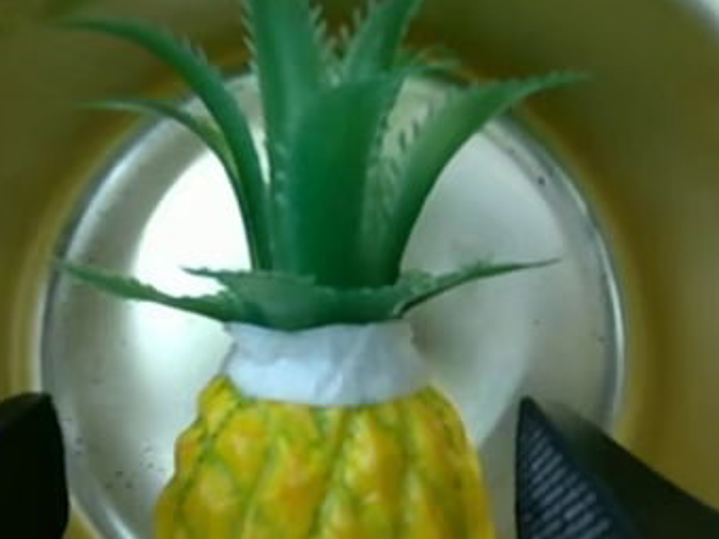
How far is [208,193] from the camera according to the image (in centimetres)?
16.8

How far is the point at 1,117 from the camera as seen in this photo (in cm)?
13.3

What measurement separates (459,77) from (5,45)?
3.11 inches

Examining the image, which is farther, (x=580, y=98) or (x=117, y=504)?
(x=117, y=504)

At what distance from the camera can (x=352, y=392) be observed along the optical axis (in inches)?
4.27

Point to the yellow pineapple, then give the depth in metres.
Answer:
(318, 537), 0.102 metres

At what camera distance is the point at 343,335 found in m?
0.11

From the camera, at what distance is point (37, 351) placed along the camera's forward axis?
16.6 centimetres

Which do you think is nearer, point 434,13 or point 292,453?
point 292,453

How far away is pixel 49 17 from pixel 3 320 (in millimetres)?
61

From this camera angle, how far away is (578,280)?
0.16m

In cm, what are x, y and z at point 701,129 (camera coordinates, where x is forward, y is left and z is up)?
(11.5, -4.9, 2.0)

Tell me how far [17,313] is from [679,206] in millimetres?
122

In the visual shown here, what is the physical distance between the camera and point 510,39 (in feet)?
0.44

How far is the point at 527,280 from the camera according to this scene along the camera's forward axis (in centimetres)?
16.5

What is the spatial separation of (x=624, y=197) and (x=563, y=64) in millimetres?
31

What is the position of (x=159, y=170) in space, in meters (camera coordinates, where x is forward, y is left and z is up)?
(0.165, 0.040, 0.020)

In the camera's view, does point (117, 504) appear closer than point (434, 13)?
No
